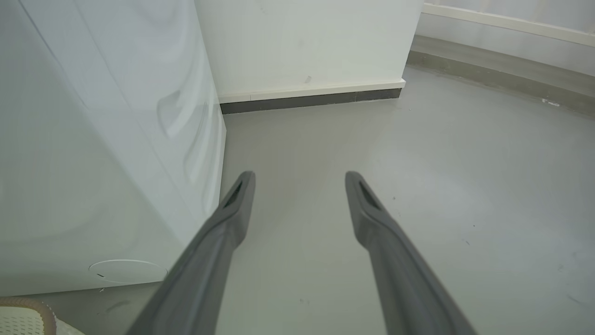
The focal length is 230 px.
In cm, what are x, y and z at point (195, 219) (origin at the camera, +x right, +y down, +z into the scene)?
(-16.5, 9.0, 37.6)

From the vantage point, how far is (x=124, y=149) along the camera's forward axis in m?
0.213

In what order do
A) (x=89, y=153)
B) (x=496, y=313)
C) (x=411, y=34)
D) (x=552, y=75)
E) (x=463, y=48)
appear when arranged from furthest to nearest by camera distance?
(x=463, y=48), (x=552, y=75), (x=411, y=34), (x=496, y=313), (x=89, y=153)

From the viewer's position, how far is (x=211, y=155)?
1.782ft

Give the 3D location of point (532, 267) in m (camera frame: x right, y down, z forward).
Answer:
(0.498, 0.218, 0.461)

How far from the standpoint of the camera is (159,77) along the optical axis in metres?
0.306

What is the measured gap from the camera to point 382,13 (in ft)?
2.319

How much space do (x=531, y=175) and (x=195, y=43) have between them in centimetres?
97.1

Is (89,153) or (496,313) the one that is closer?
(89,153)

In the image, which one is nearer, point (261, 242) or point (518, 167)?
point (261, 242)

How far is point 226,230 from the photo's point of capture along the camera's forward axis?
0.270 ft

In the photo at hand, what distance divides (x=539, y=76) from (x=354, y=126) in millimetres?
950

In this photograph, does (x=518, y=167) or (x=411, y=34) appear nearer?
(x=518, y=167)

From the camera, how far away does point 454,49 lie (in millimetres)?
1189

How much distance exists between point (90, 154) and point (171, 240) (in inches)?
6.64

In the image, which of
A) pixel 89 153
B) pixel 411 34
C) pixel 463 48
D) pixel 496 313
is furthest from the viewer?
pixel 463 48

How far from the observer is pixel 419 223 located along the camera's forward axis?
54.3 centimetres

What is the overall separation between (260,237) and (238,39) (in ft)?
1.894

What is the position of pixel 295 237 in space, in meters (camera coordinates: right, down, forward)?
(-0.002, 0.165, 0.520)

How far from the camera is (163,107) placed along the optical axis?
307mm

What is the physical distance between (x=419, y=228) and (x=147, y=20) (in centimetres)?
62.8

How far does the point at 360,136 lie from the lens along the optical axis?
77.2 cm
